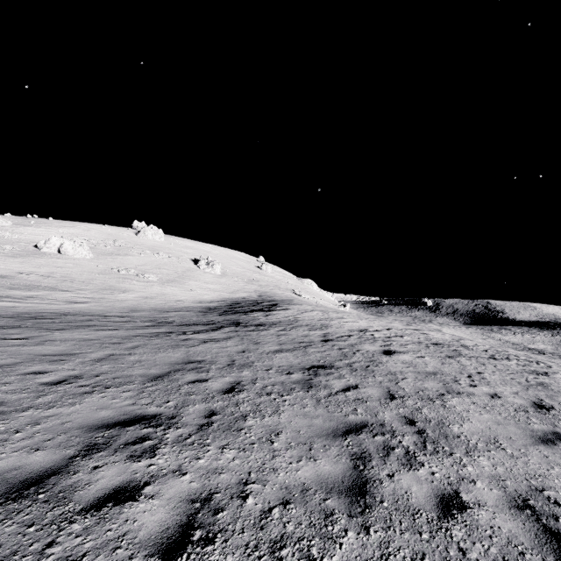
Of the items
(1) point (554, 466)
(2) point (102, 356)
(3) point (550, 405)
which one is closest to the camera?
(1) point (554, 466)

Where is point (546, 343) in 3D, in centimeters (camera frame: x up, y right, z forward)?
(-1230, 5222, 5506)

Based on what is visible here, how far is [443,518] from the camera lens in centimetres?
335

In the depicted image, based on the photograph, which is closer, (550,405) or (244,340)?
(550,405)

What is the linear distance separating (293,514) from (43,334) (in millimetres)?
13002

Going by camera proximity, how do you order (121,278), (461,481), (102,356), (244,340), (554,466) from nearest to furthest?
(461,481) < (554,466) < (102,356) < (244,340) < (121,278)

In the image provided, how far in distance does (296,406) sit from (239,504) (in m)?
3.06

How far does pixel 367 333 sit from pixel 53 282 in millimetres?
32994

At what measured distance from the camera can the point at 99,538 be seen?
2.79m

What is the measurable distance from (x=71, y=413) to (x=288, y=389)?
15.2ft

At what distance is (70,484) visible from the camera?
349cm

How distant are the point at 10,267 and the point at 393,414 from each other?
42.7m

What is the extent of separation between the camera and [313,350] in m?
12.1

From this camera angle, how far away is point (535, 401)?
783 cm

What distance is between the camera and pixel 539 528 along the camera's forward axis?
3.29 meters

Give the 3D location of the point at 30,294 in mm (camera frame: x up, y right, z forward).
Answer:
(-1273, -22026, 24688)

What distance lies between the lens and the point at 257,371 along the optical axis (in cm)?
870

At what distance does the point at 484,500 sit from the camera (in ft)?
12.1

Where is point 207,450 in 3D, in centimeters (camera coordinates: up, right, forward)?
(-267, -115, 441)

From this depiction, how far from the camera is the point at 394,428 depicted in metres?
5.52

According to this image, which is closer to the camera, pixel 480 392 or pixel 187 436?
pixel 187 436

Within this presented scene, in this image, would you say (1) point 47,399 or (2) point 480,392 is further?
(2) point 480,392

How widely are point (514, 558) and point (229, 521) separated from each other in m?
2.97
